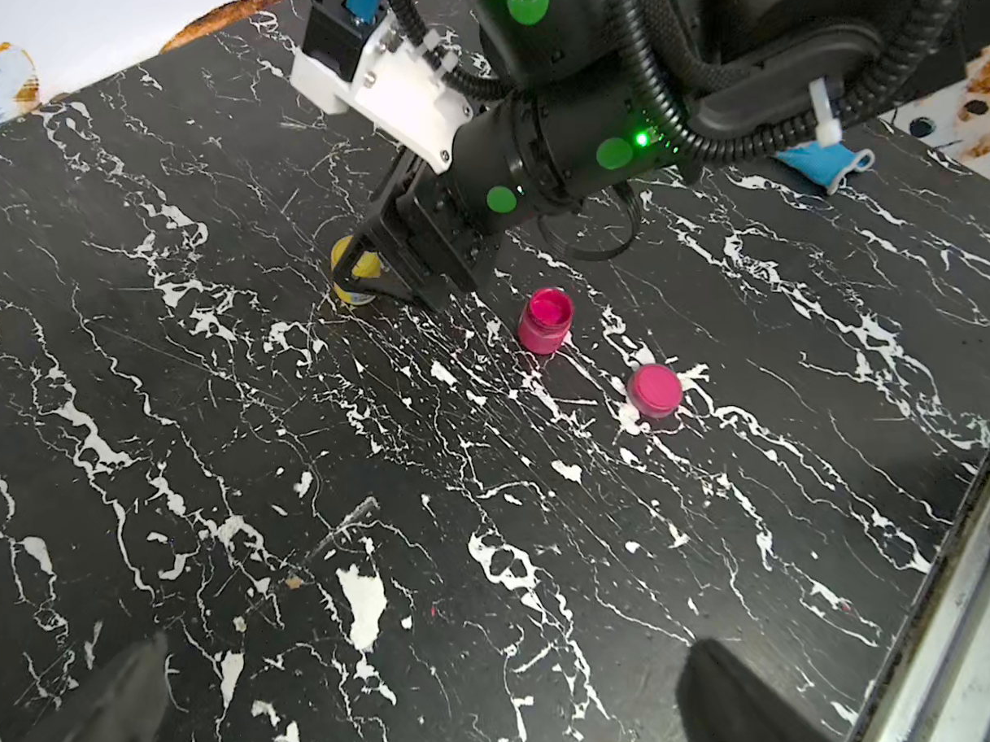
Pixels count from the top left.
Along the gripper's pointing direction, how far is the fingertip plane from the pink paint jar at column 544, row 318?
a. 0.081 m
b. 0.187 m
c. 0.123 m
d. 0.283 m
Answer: d
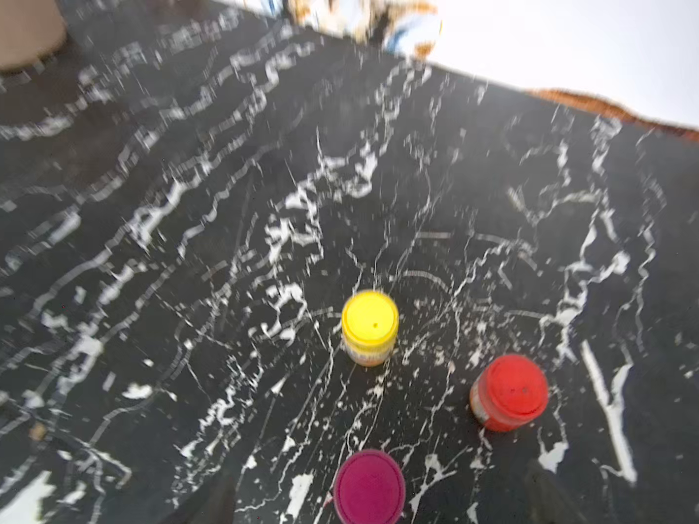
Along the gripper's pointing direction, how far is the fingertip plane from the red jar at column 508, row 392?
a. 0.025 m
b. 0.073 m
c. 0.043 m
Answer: b
